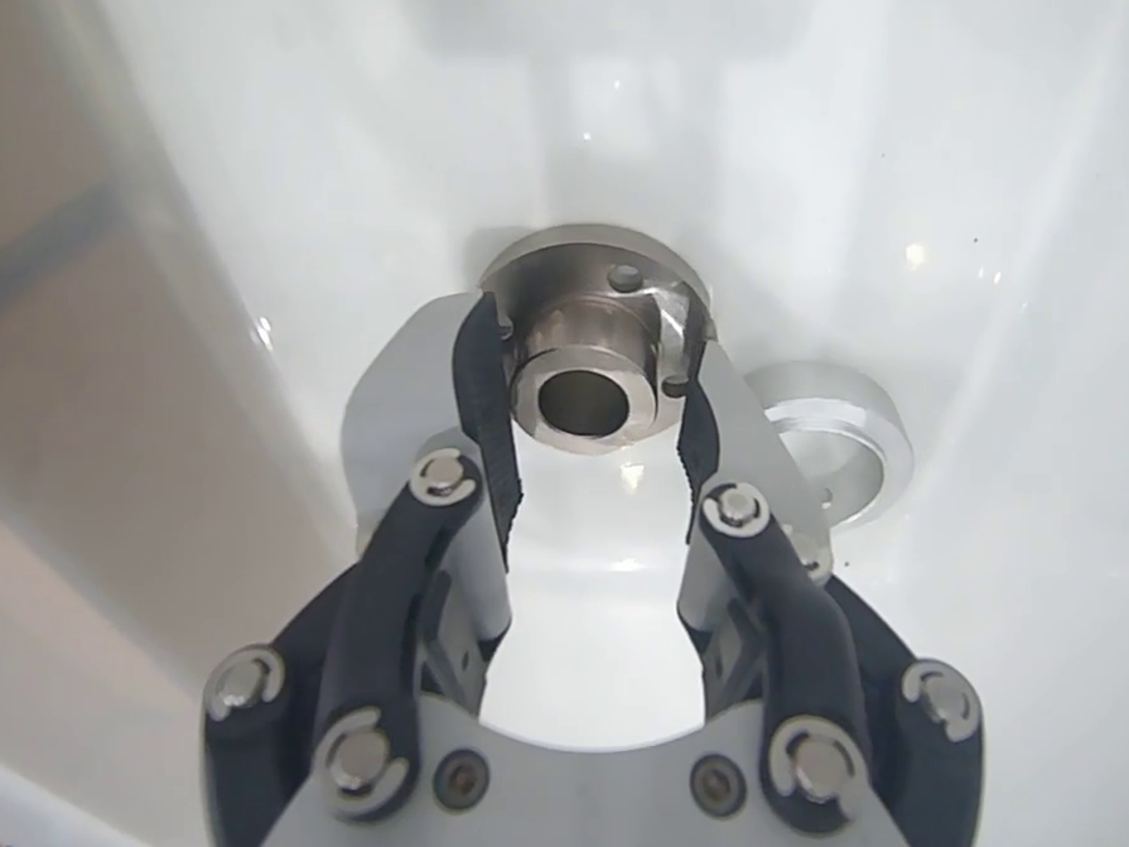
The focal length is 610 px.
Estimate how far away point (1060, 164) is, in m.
0.106
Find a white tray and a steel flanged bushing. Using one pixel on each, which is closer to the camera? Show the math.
White tray: at (937, 1), depth ≈ 9.3 cm
Steel flanged bushing: at (584, 389), depth ≈ 12.4 cm
Depths: 9.3 < 12.4
Closer to the camera: white tray
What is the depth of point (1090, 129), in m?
0.102
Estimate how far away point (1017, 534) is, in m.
0.163
